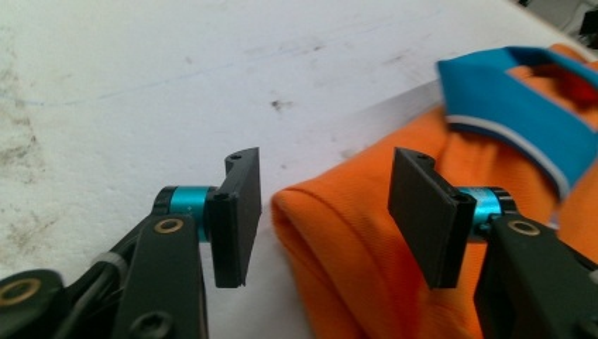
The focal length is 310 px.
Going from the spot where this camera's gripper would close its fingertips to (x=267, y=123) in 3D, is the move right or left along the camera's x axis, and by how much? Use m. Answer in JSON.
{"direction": "left", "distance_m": 0.027}

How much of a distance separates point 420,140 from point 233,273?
0.141 metres

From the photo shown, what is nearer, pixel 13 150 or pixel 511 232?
pixel 511 232

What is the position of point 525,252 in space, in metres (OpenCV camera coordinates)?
(0.046, 0.017, 0.062)

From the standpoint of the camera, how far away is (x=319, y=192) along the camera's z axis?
0.116 meters

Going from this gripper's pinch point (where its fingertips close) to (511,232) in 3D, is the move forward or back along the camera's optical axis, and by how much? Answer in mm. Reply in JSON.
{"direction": "back", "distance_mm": 44}

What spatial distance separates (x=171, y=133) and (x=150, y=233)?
9.1 centimetres

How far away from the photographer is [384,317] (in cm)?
9.5

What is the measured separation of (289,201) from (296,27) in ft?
0.568

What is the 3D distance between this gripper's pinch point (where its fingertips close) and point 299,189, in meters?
0.013

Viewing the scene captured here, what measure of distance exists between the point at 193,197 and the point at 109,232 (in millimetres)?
57

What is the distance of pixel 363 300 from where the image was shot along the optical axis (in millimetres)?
97

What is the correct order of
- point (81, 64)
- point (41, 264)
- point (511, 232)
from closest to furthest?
point (511, 232) → point (41, 264) → point (81, 64)

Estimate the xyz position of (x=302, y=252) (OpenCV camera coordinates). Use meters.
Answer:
(0.001, 0.029, 0.109)

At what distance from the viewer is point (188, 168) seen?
0.453ft

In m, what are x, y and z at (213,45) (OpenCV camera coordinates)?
(-0.054, -0.079, 0.194)

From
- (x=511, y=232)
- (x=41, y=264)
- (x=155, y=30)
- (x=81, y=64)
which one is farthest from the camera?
(x=155, y=30)

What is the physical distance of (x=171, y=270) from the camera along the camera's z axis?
5.6cm

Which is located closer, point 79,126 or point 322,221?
point 322,221

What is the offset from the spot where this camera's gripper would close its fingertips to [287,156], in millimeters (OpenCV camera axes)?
(-16, -9, 48)

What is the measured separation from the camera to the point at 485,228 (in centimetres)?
7.7

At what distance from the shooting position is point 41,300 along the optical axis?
0.051 m

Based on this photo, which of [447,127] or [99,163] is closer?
[99,163]

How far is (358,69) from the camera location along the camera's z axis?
0.228 meters

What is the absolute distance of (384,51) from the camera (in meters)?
0.256

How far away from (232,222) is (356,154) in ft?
0.373

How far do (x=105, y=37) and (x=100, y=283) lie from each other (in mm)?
161
